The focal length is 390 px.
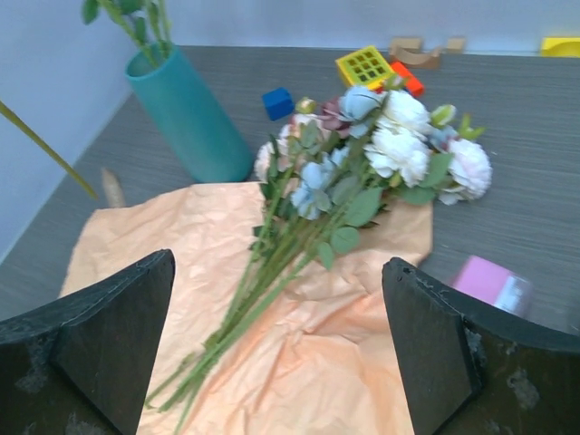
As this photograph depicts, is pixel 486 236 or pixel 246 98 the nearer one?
pixel 486 236

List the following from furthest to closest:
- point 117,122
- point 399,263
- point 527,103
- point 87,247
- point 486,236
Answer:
1. point 117,122
2. point 87,247
3. point 527,103
4. point 486,236
5. point 399,263

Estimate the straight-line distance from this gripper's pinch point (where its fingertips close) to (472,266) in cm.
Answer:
15.5

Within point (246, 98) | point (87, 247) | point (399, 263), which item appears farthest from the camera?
point (246, 98)

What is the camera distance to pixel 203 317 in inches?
19.66

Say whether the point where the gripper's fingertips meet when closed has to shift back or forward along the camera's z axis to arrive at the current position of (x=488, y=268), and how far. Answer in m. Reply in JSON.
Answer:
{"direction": "forward", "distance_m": 0.093}

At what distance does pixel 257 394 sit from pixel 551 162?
0.442 m

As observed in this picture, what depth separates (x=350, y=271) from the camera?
473 millimetres

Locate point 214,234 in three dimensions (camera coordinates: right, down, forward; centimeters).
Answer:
(-10.9, 2.4, 56.2)

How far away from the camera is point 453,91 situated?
0.579 metres

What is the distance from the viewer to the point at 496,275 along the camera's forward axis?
0.782 ft

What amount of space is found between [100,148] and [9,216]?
21.4cm

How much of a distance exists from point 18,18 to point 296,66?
498mm

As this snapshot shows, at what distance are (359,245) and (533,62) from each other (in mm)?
376

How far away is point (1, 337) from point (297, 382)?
395 mm

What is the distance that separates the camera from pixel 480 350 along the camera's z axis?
0.252ft

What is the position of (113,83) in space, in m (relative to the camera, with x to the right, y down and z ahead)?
(-0.394, -0.299, 0.865)

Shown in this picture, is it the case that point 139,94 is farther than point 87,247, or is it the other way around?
point 87,247

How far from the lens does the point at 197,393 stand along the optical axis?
0.445m

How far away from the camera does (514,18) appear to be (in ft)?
1.840

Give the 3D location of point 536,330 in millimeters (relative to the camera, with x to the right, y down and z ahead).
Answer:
(50, 23, 81)

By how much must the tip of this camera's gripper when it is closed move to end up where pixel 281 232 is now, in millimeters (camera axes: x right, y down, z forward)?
(-6, 2, 369)

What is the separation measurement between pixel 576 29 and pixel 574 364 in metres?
0.665

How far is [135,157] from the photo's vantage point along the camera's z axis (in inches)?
28.09

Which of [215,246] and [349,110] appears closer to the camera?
[349,110]

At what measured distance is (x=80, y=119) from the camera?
0.816 meters

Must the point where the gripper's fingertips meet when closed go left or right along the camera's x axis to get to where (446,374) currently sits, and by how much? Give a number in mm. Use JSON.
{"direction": "right", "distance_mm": 43}
